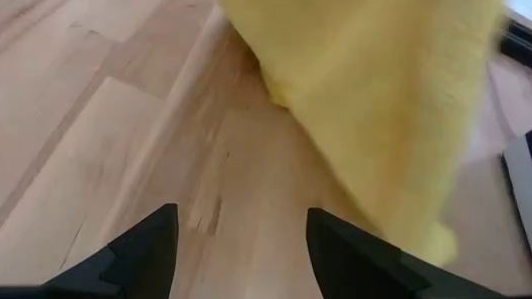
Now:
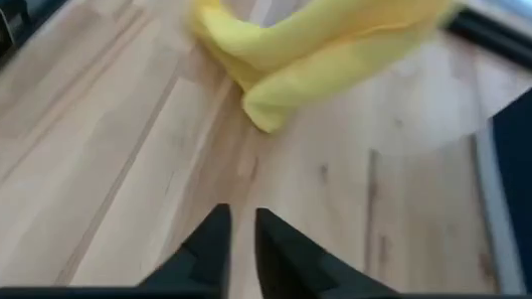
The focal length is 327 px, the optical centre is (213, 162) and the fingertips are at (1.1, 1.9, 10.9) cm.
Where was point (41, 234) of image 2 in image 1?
out of view
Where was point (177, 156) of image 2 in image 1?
[91, 197]
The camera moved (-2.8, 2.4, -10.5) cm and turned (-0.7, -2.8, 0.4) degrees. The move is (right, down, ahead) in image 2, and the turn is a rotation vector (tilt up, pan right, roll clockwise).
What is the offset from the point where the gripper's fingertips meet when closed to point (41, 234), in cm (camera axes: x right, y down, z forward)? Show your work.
Same point in image 1: out of view, so can't triangulate
Depth ≈ 23.1 cm
Right of the camera ≈ -12.3 cm
Down from the camera ≈ 5.1 cm
From the fingertips = (right, down, depth) - fingertips = (-12.3, 5.1, 23.1) - (1.1, 1.9, 10.9) = (-13.4, 3.2, 12.2) cm
Would closing now pinch that exact spot? no
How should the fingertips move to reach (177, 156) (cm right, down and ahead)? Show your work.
Same point in image 1: (91, 197)
Lens distortion: small
Corrected for the turn = (91, 197) rotated by (0.7, 2.8, -0.4) degrees = (109, 193)
Shift in x = 109 - 177 = -68 px
Pixels from centre = 109 - 213 = -104 px
Depth = (focal length × move right - pixels from centre × move ahead) / shift = (327 × (-2.8) - (-104) × (-10.5)) / (-68) = (-915.6 - 1092) / (-68) = -2007.6 / (-68) = 29.5 cm
Right of the camera = (x - centre x) × depth / focal length = (177 - 213) × 29.5 / 327 = -3.2 cm
Down from the camera = (y - centre y) × depth / focal length = (156 - 162) × 29.5 / 327 = -0.5 cm
From the fingertips = (right, down, depth) - fingertips = (-3.2, -0.5, 29.5) - (1.1, 1.9, 10.9) = (-4.3, -2.4, 18.6) cm
Would closing now pinch that exact spot? no
